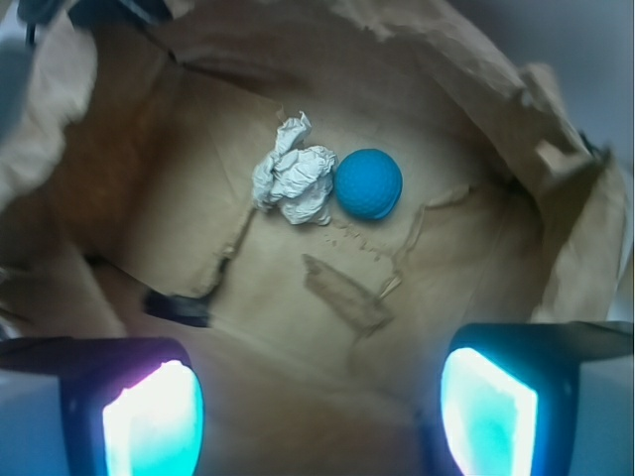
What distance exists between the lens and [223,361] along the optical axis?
0.216m

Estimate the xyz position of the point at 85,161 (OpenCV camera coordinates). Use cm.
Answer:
(-13.8, -5.2, 20.1)

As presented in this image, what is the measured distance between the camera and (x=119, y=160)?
8.78 inches

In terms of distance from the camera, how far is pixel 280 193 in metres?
0.184

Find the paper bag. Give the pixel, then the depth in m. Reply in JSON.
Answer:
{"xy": [119, 189], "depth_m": 0.230}

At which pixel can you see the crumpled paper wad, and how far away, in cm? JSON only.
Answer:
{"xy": [294, 183], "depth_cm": 17.6}

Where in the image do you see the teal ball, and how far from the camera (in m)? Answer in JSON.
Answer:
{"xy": [368, 183], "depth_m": 0.180}

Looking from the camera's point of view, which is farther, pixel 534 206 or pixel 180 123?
pixel 180 123

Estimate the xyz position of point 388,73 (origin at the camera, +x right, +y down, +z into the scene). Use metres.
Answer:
(0.051, -0.099, 0.188)

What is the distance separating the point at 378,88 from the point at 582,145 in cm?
13.1

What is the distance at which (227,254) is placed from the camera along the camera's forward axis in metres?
0.220

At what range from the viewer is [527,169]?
0.136 m

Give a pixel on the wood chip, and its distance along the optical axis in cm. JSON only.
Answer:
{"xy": [346, 294], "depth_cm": 20.2}

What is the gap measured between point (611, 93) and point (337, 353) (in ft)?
0.868

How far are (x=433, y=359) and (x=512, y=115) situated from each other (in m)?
0.154

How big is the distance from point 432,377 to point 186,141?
0.233m

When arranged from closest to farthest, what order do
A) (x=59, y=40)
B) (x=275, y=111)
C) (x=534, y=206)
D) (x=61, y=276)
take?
1. (x=59, y=40)
2. (x=61, y=276)
3. (x=534, y=206)
4. (x=275, y=111)

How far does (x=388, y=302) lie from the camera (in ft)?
0.703

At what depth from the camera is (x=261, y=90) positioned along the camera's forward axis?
0.219 m

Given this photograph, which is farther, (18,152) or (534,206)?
(534,206)

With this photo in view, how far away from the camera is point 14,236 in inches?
5.05
